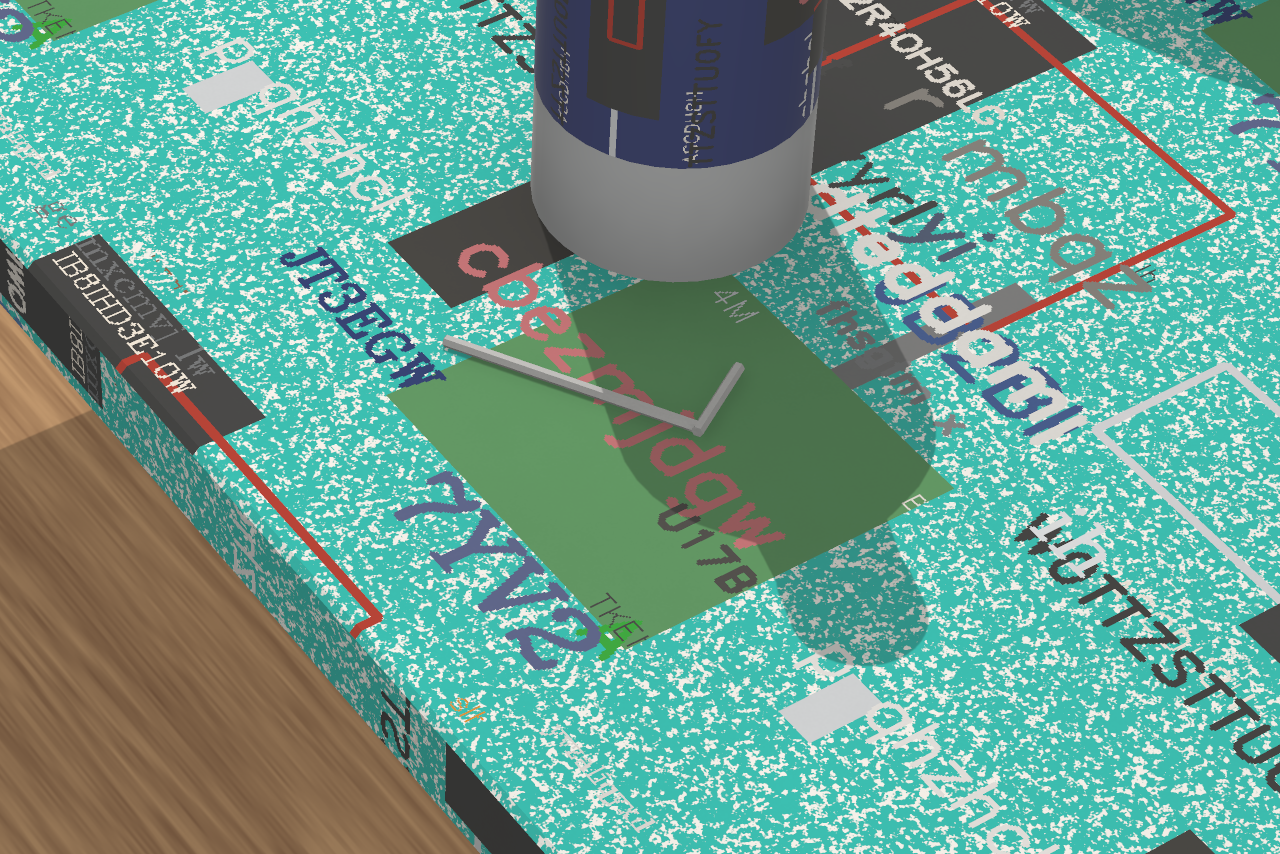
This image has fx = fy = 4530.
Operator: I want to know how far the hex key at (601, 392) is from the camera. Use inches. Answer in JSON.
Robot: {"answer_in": 46.0}
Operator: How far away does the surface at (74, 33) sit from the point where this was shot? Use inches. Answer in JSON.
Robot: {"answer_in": 49.9}
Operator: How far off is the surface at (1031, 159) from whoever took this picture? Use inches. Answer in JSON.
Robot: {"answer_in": 49.1}
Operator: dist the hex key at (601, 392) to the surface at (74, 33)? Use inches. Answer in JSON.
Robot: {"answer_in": 8.1}
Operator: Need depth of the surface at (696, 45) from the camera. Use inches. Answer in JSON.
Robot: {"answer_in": 45.2}
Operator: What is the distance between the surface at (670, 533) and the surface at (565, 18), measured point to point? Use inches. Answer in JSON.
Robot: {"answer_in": 5.4}
